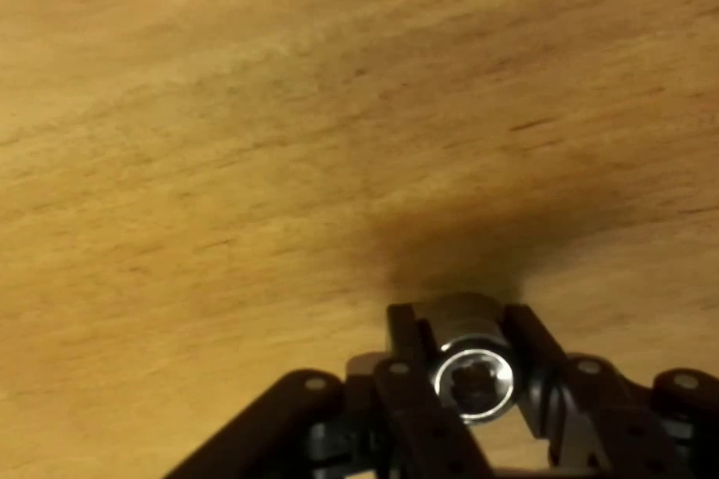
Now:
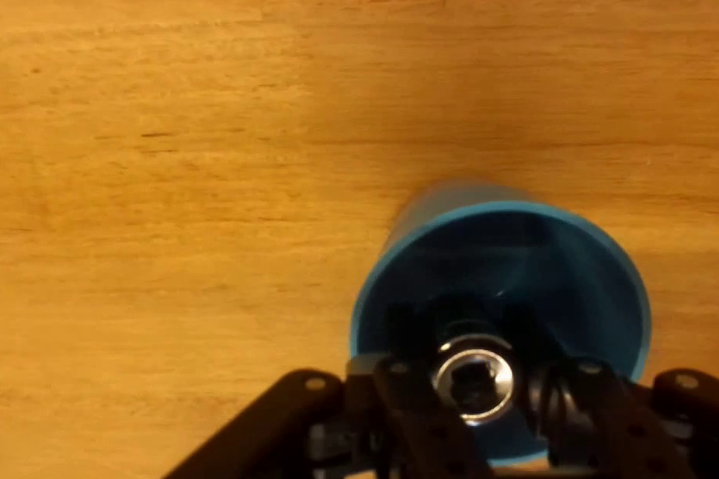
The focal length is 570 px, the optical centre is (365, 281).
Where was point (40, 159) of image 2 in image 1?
[353, 197]
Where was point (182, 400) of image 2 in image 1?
out of view
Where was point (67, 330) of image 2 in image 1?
hidden
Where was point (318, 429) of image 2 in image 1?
on the gripper
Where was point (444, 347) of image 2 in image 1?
moved
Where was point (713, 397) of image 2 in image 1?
on the gripper
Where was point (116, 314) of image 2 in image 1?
hidden
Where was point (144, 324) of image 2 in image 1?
hidden
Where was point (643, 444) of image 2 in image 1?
on the gripper
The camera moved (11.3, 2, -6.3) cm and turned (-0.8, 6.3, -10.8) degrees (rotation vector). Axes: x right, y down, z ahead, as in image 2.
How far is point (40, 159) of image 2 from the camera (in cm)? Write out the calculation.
Match in image 1: (353, 197)
Lens distortion: small
With the camera's turn undone = (353, 197) rotated by (0.8, -6.3, 10.8) degrees = (307, 182)
Parallax in x = 307 − 40 = 267 px
Pixels from centre = 307 − 365 = -58 px
Depth = (focal length × move right − pixels from centre × move ahead) / parallax = (570 × 11.3 − (-58) × (-6.3)) / 267 = (6441 − 365.4) / 267 = 6075.6 / 267 = 22.8 cm
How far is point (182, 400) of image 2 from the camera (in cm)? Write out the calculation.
Match in image 1: out of view, so can't triangulate
Estimated depth ≈ 26.9 cm
